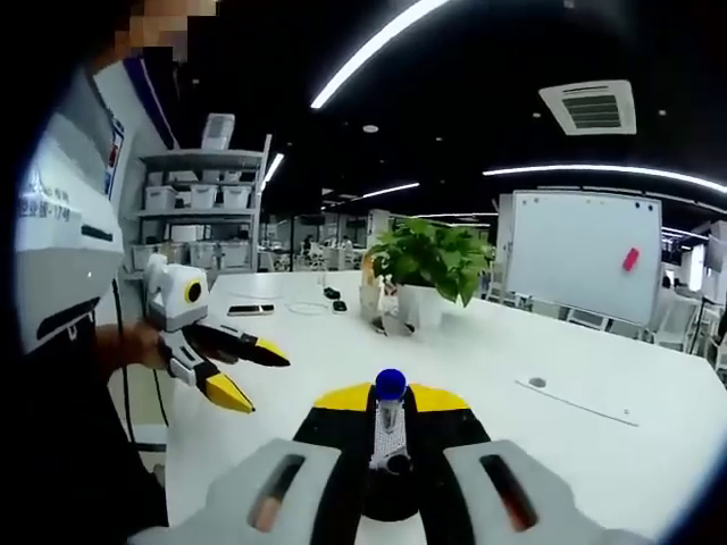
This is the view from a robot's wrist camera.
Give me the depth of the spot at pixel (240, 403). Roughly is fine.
The distance from the camera to the spot at pixel (240, 403) is 17 centimetres.
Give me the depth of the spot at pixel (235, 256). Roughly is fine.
The distance from the camera to the spot at pixel (235, 256) is 211 centimetres.
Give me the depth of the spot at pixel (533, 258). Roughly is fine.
The distance from the camera to the spot at pixel (533, 258) is 117 centimetres.
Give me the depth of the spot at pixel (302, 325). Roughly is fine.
The distance from the camera to the spot at pixel (302, 325) is 69 centimetres.
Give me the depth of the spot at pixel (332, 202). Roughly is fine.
The distance from the camera to the spot at pixel (332, 202) is 559 centimetres.
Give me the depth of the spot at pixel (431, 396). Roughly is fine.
The distance from the camera to the spot at pixel (431, 396) is 9 centimetres.
